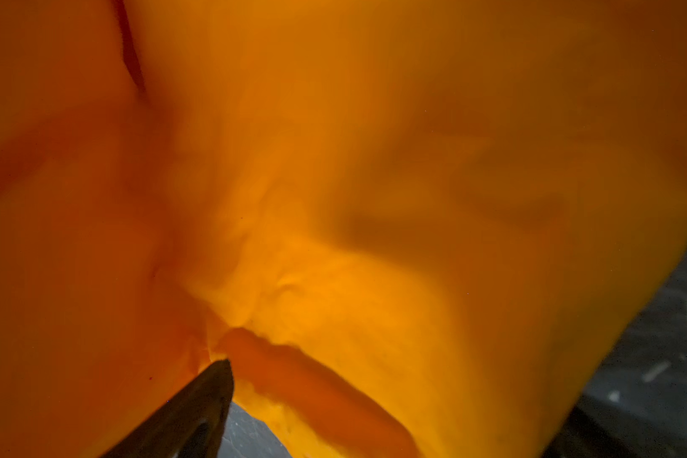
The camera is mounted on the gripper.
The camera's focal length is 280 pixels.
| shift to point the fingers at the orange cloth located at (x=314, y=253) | 23 mm to the left, 18 mm up |
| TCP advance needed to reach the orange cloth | 41 mm |
